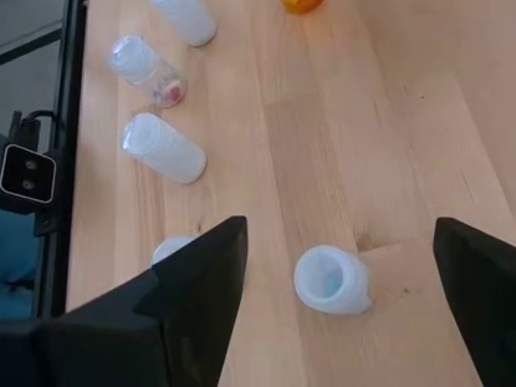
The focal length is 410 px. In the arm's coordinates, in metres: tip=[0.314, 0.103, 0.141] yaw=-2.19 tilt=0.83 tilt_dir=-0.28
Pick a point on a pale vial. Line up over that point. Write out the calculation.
Pale vial: at (328, 278)
Where the gripper would land: (414, 289)
Offset right in the image ≈ -0.034 m
Offset up in the image ≈ 0.001 m
Image right, in the arm's axes = (cos(yaw), sin(yaw)) = (cos(-2.19), sin(-2.19)) = (-0.580, -0.814)
Image up, in the arm's axes = (-sin(yaw), cos(yaw)) = (0.814, -0.580)
Move = offset right × image right + offset up × image up = -0.034 × (-0.580, -0.814) + 0.001 × (0.814, -0.580) = (0.021, 0.027) m
Target = tip + move = (0.314, 0.103) + (0.021, 0.027) = (0.335, 0.130) m
Length of the move = √(0.021² + 0.027²) = 0.034 m
Lined up before moving (within 0.02 m)? 0.034 ≥ 0.02, so no
